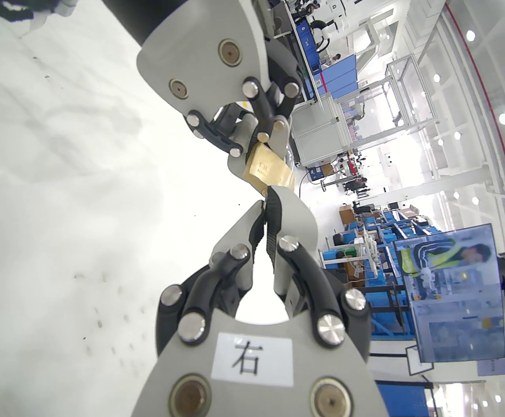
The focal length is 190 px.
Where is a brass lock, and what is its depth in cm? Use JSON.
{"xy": [268, 169], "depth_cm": 16.2}
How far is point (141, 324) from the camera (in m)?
0.199
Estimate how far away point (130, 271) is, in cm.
20.7
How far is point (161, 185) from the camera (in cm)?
26.8
